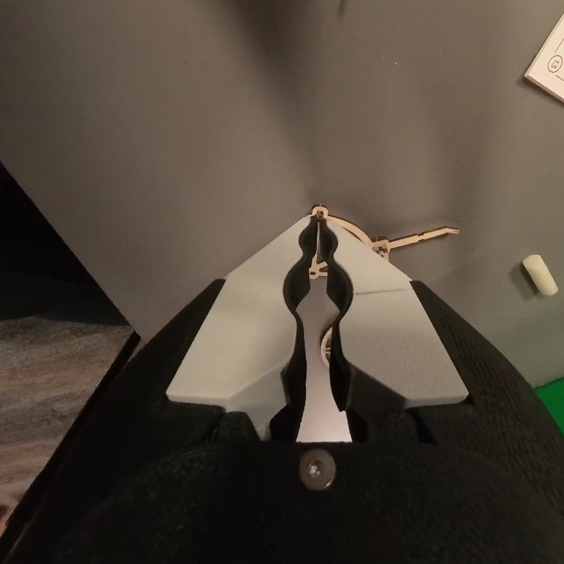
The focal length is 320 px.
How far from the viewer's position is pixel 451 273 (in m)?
0.177

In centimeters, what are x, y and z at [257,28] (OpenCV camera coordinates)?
(-0.9, -10.1, 11.8)

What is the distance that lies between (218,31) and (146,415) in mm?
136

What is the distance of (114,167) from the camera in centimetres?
15.8

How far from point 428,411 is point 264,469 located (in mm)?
33

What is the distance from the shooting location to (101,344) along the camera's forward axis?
1.254 metres

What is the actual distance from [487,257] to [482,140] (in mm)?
68

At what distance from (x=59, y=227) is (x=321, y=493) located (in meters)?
0.187

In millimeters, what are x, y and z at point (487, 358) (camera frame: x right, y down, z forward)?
(47, 17, 69)

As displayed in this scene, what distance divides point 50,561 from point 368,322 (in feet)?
0.220

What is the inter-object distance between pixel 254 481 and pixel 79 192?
0.546 feet

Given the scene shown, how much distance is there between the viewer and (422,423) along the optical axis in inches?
2.37

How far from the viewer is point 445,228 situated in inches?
6.22

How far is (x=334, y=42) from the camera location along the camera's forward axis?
117 millimetres

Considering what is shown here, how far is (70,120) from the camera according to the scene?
0.482ft

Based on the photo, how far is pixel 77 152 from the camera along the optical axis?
0.509ft

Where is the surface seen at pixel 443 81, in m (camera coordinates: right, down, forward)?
(0.070, -0.087, 0.121)

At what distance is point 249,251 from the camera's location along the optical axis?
0.179m
